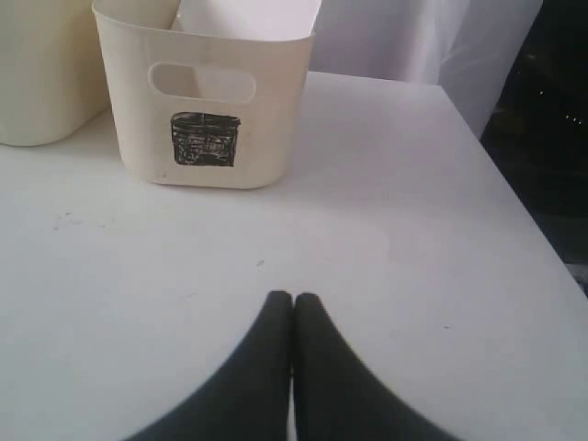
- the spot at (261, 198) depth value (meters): 0.437
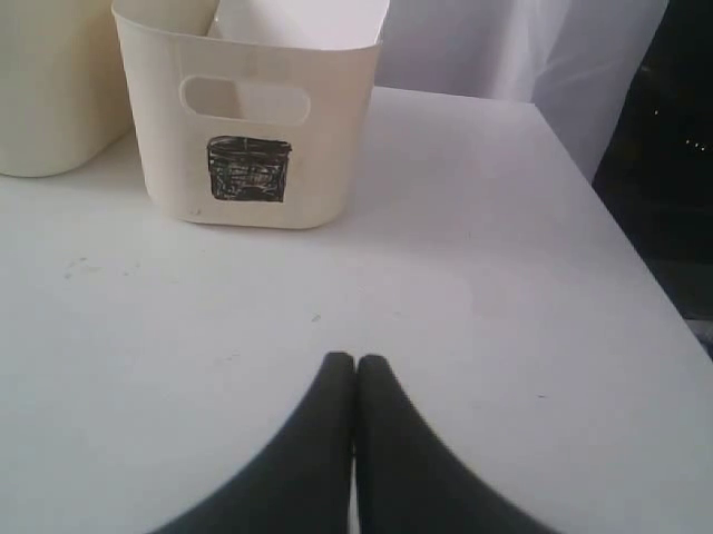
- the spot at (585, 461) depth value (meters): 0.303
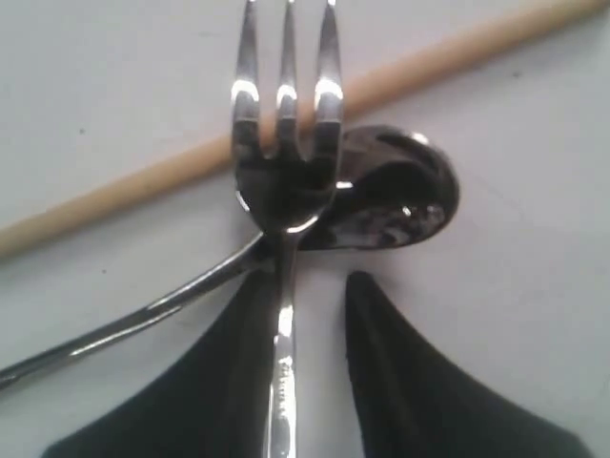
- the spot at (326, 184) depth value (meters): 0.111
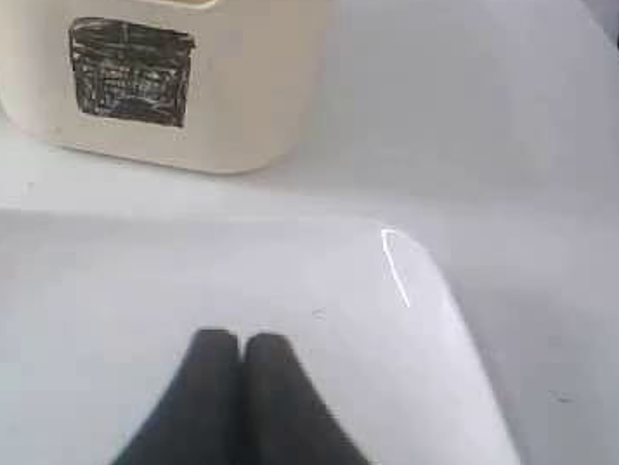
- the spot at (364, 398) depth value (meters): 0.328
